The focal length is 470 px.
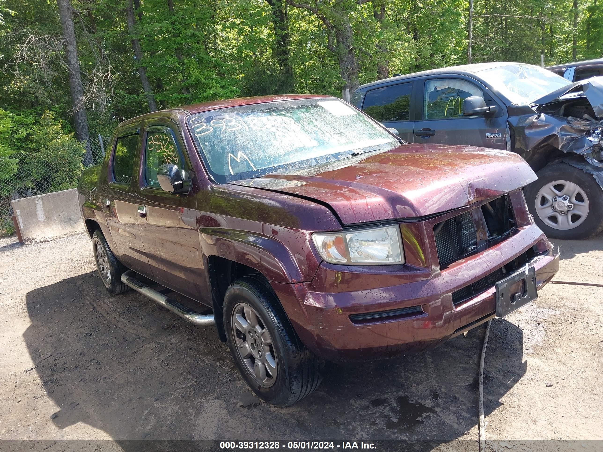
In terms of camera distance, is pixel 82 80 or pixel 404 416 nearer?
pixel 404 416

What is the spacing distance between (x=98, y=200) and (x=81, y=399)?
2402mm

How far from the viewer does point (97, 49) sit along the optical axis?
20.1 m

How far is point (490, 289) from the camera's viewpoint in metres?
2.59

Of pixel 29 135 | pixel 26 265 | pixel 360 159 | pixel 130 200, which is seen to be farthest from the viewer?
pixel 29 135

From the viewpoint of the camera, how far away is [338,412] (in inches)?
112

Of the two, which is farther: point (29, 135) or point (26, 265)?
point (29, 135)

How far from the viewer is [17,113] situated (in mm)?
18812

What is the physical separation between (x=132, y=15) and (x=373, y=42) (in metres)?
11.3

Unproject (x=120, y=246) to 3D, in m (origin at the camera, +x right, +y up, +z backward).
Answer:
(-1.89, -0.21, -4.89)

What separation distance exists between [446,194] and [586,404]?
1.44m

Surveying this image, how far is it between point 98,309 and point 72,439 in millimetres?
2455

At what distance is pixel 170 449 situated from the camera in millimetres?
2727

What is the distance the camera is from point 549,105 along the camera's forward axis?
536 centimetres

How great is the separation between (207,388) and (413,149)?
231 centimetres

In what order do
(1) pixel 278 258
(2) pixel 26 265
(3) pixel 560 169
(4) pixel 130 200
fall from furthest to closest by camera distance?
(2) pixel 26 265, (3) pixel 560 169, (4) pixel 130 200, (1) pixel 278 258

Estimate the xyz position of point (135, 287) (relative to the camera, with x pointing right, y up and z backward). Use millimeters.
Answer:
(-1645, -608, -4629)

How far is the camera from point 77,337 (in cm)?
462

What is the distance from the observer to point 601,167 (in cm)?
500

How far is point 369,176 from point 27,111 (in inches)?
789

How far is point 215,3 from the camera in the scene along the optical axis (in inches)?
834

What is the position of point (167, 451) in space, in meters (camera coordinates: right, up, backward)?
(-0.77, -1.31, -2.71)
